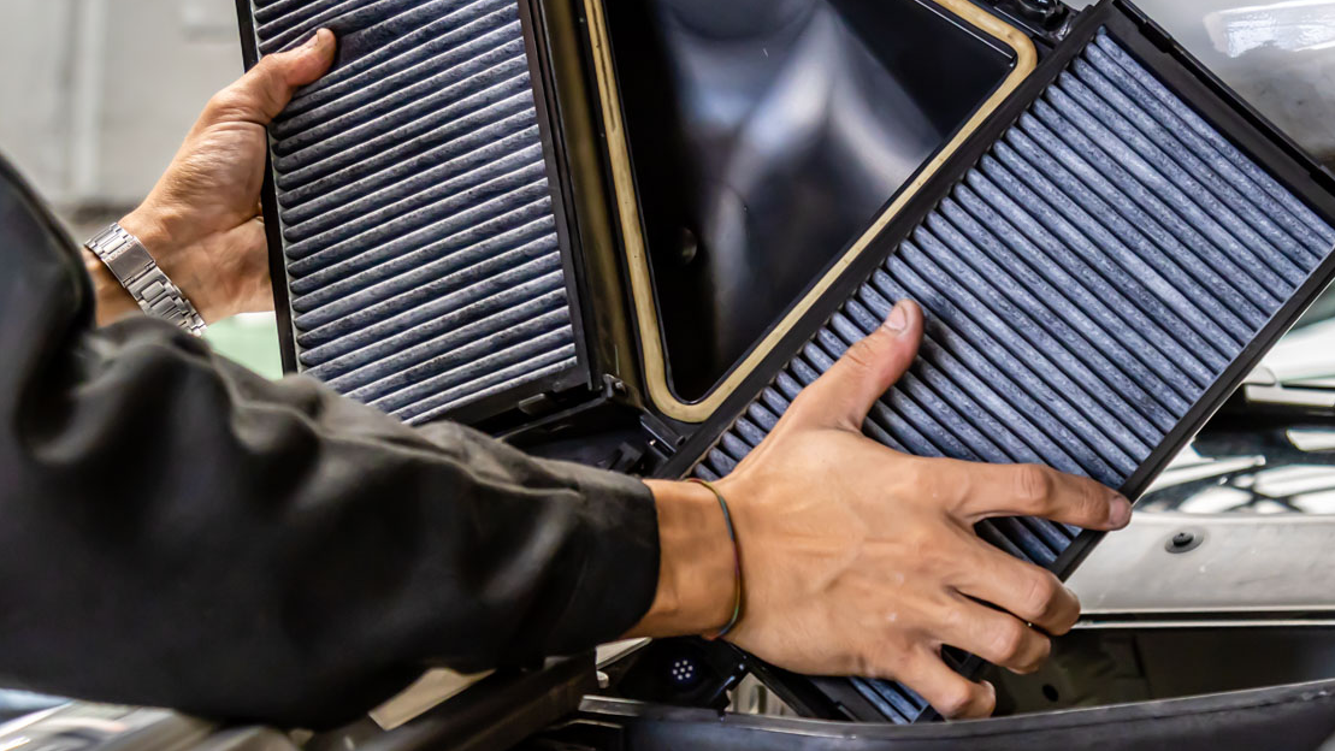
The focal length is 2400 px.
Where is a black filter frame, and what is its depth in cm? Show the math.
Location: (960, 161)
Edges: (758, 667), (1251, 106)
Apparent size = sqrt((1251 - 758)**2 + (667 - 106)**2) = 747 px
True size ~ 29.9 cm
Distance = focal length * true size / apparent size = 2400 * 29.9 / 747 = 96.1 cm
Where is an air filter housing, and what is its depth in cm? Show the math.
Location: (742, 157)
Edges: (243, 9), (1288, 323)
Apparent size = sqrt((1288 - 243)**2 + (323 - 9)**2) = 1091 px
True size ~ 46.5 cm
Distance = focal length * true size / apparent size = 2400 * 46.5 / 1091 = 102.3 cm
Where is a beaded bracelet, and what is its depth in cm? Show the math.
Location: (736, 561)
Edges: (714, 483), (731, 633)
Apparent size = sqrt((731 - 714)**2 + (633 - 483)**2) = 151 px
True size ~ 5.7 cm
Distance = focal length * true size / apparent size = 2400 * 5.7 / 151 = 90.6 cm
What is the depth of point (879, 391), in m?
0.956
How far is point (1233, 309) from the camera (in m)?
0.955
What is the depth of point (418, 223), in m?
1.033
